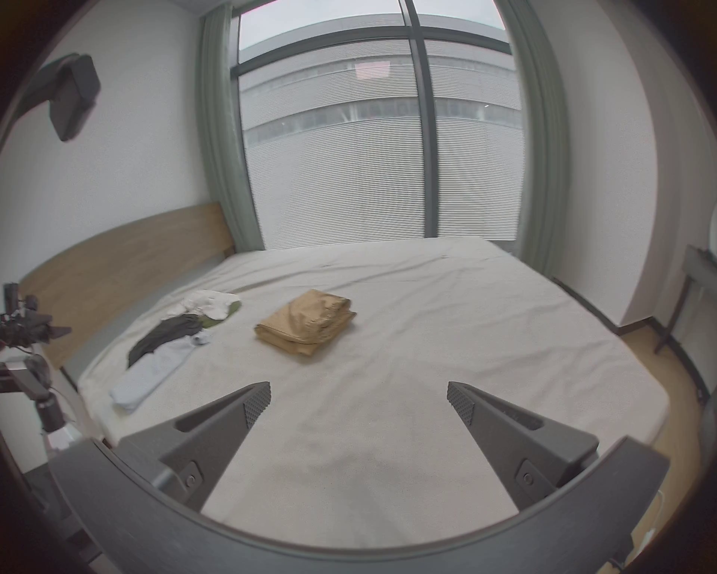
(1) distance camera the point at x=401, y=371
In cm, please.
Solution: I'd say 38.2 cm.
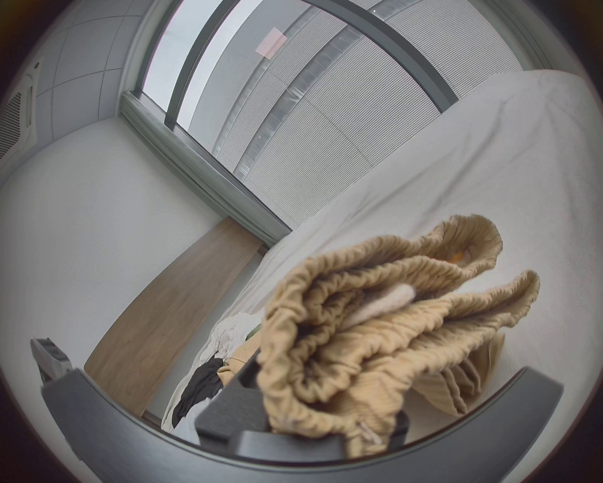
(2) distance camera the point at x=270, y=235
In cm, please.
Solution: I'd say 131.6 cm.
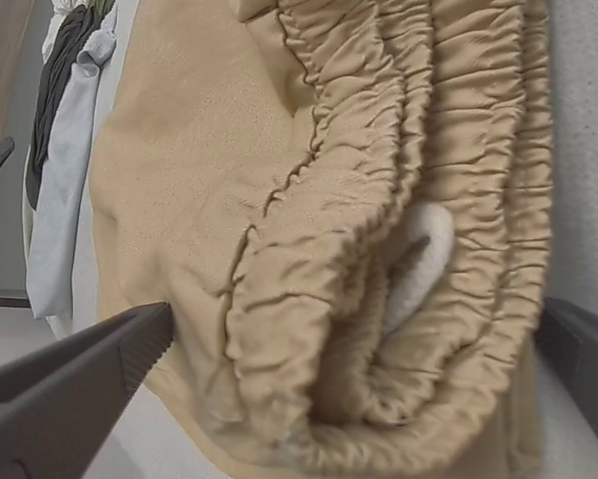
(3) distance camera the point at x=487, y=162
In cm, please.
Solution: I'd say 6.9 cm.
